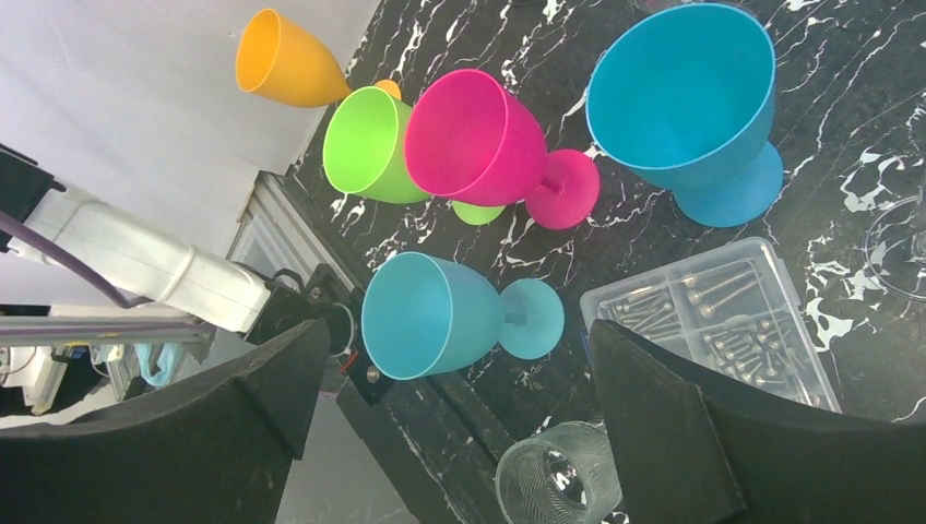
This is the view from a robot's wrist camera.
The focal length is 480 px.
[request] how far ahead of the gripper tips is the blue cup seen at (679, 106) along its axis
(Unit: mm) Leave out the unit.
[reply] 181
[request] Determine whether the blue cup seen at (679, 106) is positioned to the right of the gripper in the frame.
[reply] Yes
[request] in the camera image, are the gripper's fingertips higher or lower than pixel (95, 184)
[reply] Lower
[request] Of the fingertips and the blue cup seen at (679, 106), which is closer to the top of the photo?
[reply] The blue cup seen at (679, 106)
